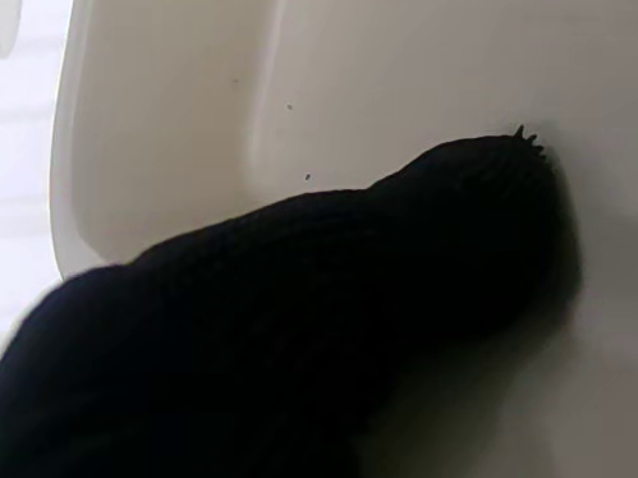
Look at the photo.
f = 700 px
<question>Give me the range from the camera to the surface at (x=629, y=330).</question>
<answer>9.3 cm</answer>
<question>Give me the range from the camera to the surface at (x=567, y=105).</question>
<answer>10.4 cm</answer>
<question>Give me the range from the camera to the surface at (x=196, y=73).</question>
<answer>17.2 cm</answer>
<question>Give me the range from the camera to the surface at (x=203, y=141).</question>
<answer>17.4 cm</answer>
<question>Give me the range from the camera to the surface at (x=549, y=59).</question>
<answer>10.7 cm</answer>
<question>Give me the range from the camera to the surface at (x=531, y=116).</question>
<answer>10.8 cm</answer>
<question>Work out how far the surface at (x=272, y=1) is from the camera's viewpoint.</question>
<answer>16.7 cm</answer>
